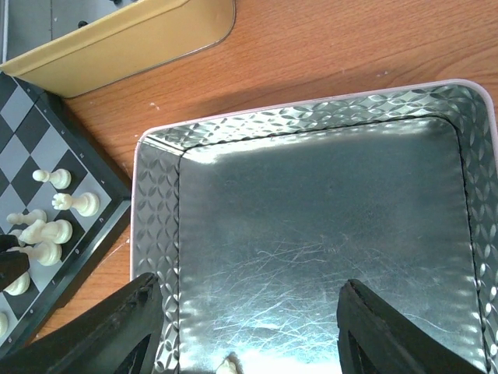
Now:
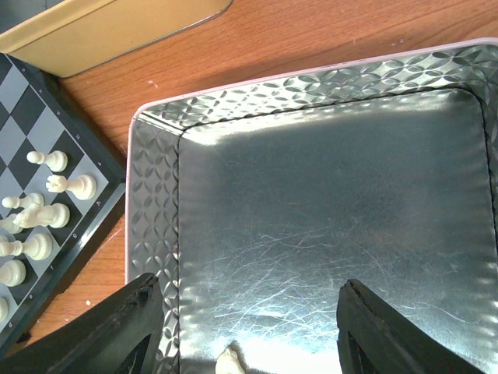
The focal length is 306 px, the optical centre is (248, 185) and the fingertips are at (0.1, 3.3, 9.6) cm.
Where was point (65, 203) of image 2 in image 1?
[68, 220]
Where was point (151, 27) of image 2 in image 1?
[153, 53]
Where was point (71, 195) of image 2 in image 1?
[74, 212]
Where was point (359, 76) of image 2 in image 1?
[348, 107]
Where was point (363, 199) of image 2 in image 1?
[353, 217]
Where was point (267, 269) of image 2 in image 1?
[263, 283]
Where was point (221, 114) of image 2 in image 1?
[220, 137]
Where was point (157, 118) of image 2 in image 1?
[160, 141]
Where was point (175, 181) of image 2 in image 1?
[175, 199]
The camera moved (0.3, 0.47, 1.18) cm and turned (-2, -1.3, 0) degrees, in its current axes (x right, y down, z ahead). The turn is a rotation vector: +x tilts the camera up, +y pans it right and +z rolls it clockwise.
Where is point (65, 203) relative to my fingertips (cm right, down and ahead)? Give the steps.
Match in image 1: (68, 220)
Lens distortion: small
Corrected for the turn = (68, 220) rotated by (2, 1.3, 0) degrees = (78, 209)
Parallax in x = 78 − 65 = 13 px
Pixels from centre = 78 − 248 = -170 px
Depth = (focal length × move right − pixels from centre × move ahead) / parallax = (306 × 0.3 − (-170) × 1.18) / 13 = (91.8 − (-200.6)) / 13 = 292.4 / 13 = 22.5 cm
Right of the camera ≈ -13.6 cm
Down from the camera ≈ 1.4 cm
Offset = (right, down, depth) − fingertips = (-13.6, 1.4, 22.5) − (0.1, 3.3, 9.6) = (-13.7, -1.9, 12.9) cm
If I closed now, would that point be between the fingertips? no
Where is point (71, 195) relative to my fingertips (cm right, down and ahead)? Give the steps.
Match in image 1: (74, 212)
Lens distortion: small, but the parallax is too slight for a reliable depth
Depth by eye ≈ 22.1 cm
Right of the camera ≈ -13.0 cm
Down from the camera ≈ 0.7 cm
Offset = (right, down, depth) − fingertips = (-13.0, 0.7, 22.1) − (0.1, 3.3, 9.6) = (-13.1, -2.6, 12.5) cm
If I closed now, would that point be between the fingertips? no
